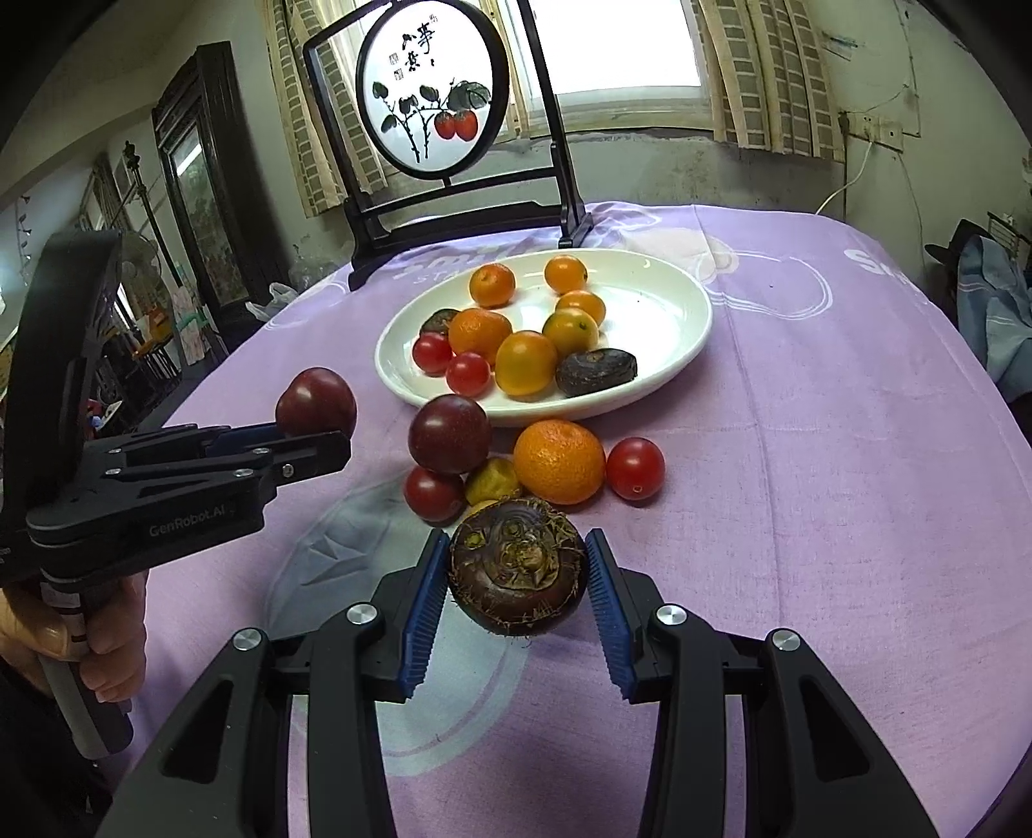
the red tomato @ (636,467) depth value ... 0.174 m
farther one between the dark brown fruit @ (517,568) and the yellow-green fruit @ (492,481) ... the yellow-green fruit
range to the white plate ... 0.300 m
width across the red tomato @ (636,467) ... 0.027 m
